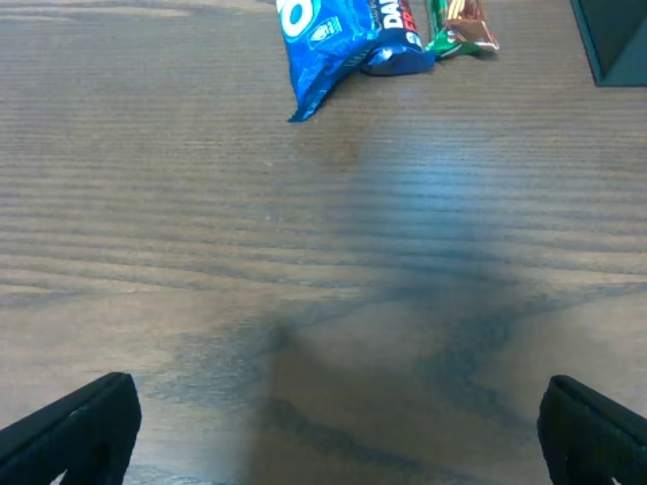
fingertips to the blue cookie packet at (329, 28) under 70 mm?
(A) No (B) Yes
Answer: A
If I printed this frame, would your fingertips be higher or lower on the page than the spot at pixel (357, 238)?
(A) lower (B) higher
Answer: A
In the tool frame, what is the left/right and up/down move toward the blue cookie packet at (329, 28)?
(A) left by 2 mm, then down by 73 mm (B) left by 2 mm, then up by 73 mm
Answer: B
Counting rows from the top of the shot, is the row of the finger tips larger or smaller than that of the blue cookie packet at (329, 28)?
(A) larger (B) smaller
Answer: A
